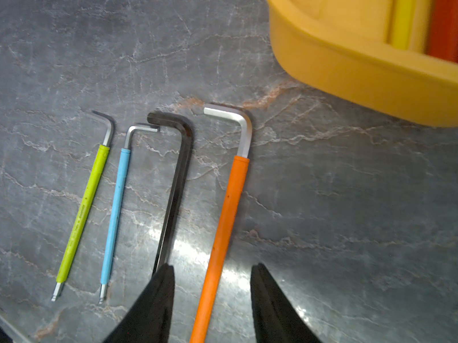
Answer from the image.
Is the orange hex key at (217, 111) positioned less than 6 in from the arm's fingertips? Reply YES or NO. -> YES
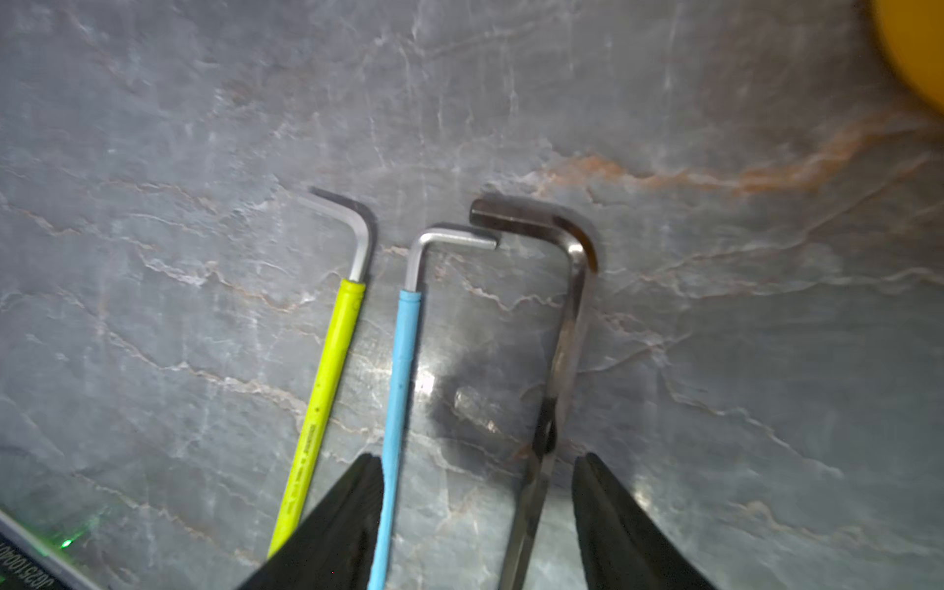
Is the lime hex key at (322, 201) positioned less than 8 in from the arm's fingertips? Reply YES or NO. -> YES
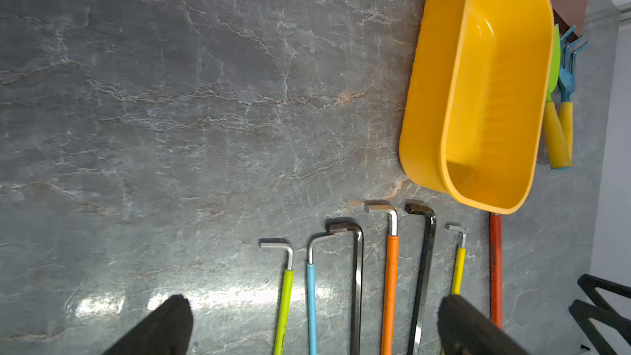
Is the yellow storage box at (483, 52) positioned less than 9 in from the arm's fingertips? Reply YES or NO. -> NO
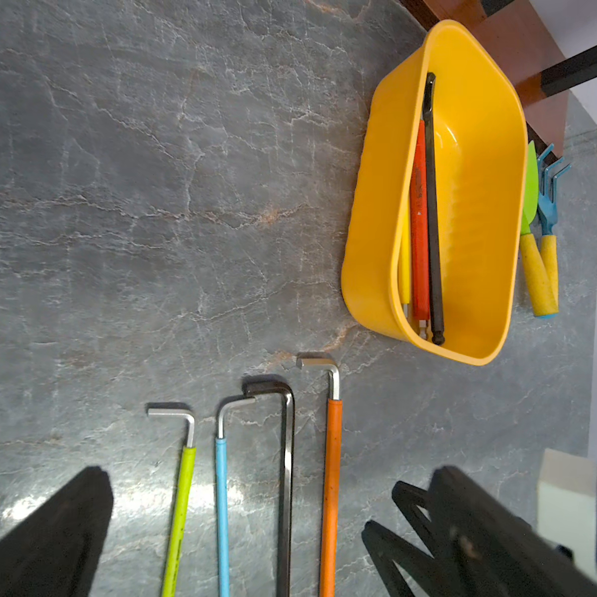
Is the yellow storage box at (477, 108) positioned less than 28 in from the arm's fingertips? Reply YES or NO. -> YES
